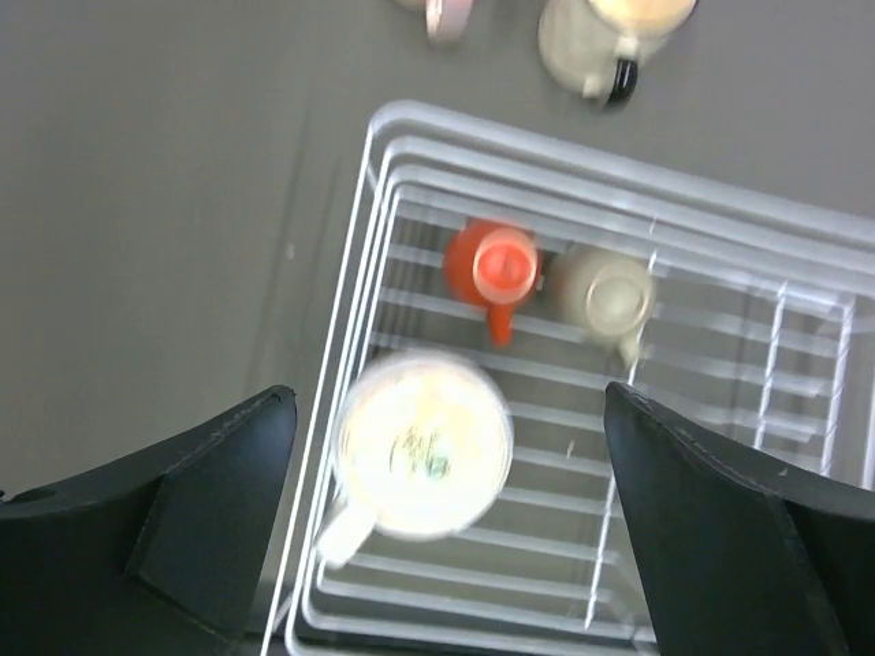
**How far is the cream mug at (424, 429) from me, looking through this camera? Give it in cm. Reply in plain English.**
Around 24.9 cm.

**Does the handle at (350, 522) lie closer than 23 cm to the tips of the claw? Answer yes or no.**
yes

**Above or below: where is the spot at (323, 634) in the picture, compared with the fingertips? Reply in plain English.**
The spot at (323, 634) appears below the fingertips in the picture.

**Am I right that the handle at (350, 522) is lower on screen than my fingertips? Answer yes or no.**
Yes.

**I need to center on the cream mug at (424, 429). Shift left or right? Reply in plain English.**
Left!

